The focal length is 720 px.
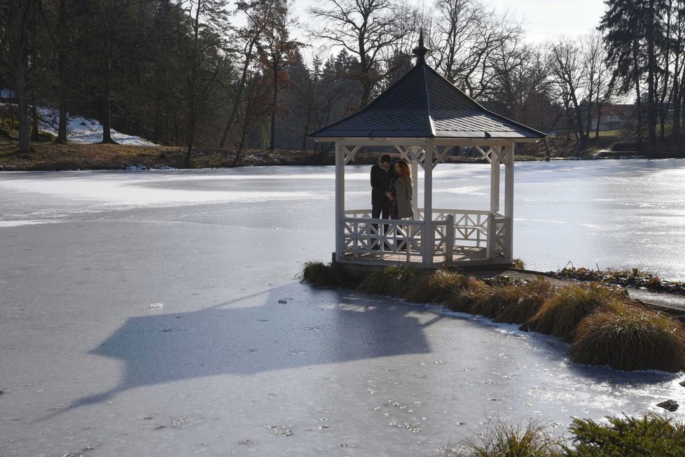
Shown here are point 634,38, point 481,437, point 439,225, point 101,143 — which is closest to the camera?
point 481,437

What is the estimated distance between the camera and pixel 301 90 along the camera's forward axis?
5384 centimetres

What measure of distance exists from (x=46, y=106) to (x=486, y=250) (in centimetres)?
3600

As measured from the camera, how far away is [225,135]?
52.7 meters

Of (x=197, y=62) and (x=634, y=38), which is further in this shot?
(x=634, y=38)

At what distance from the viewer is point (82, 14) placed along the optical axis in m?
45.7

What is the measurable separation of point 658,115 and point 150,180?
43.4m

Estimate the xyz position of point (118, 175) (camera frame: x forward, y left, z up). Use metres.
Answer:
(33.22, 10.32, 2.45)

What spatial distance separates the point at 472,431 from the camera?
514cm

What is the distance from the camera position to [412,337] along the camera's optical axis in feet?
26.1

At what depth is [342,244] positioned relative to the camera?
11.4 metres

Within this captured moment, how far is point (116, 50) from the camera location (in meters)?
44.9

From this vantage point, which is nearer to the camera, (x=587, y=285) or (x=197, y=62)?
(x=587, y=285)

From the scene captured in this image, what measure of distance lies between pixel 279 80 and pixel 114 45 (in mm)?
10602

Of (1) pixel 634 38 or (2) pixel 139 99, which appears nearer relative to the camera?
(2) pixel 139 99

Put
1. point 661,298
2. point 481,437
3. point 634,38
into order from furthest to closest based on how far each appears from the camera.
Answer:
point 634,38 → point 661,298 → point 481,437

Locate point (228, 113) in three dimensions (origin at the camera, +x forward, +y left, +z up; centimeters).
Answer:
(6172, 973, 982)

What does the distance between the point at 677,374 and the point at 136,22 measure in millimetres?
46373

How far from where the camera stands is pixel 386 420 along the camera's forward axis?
17.8 feet

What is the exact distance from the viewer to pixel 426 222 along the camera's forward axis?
35.2ft

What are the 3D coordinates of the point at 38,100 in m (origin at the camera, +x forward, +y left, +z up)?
(39.88, 16.80, 7.08)

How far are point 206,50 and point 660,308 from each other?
44674 mm

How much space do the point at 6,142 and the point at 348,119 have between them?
105 ft
